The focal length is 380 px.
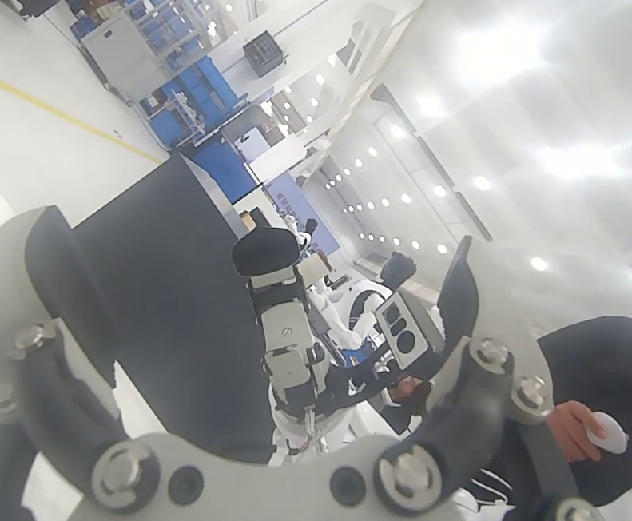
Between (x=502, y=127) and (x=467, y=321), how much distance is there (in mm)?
5730

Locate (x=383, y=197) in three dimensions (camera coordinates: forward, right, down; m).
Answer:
(7.205, 1.235, -1.163)

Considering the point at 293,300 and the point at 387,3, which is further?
the point at 387,3

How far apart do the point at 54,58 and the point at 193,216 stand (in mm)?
3993

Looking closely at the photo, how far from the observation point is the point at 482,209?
6.262 m

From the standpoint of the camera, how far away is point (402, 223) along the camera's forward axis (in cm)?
728.2

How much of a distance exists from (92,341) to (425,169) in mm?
6978

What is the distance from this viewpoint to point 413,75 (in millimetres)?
5647

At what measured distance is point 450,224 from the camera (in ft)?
22.661

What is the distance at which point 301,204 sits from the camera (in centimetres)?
663.6

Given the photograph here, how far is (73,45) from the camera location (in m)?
4.333

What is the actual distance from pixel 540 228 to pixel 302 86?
4392 millimetres

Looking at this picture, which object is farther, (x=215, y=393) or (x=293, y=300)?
(x=215, y=393)

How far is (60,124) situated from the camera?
2668 mm

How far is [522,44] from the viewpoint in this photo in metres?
4.154

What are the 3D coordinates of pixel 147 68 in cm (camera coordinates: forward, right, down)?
(472.5, -226.8, -259.3)

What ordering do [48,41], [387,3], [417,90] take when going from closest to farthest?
[48,41] → [387,3] → [417,90]

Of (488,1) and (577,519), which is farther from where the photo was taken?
(488,1)

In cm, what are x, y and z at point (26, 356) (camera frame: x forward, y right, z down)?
(7.0, -5.7, 1.9)

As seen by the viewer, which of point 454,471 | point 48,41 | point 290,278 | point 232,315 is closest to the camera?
point 454,471

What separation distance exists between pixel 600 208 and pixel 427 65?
282.3cm

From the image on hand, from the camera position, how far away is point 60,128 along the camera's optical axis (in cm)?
263.7

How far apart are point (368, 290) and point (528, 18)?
3.590m
